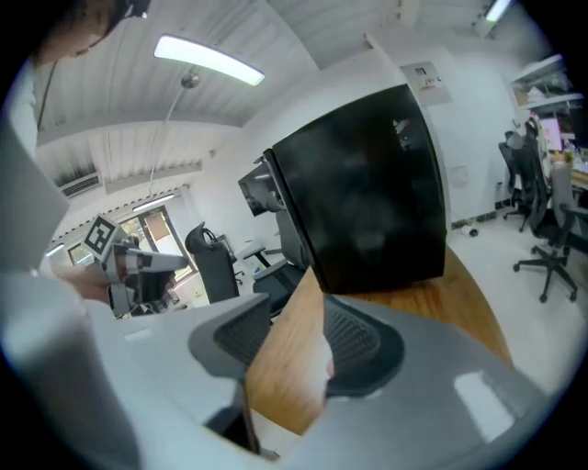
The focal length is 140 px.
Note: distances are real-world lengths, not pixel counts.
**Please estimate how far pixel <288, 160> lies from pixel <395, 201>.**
25.9 cm.

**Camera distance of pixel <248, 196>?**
227.5 cm.

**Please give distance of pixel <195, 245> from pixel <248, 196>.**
167.2 cm.

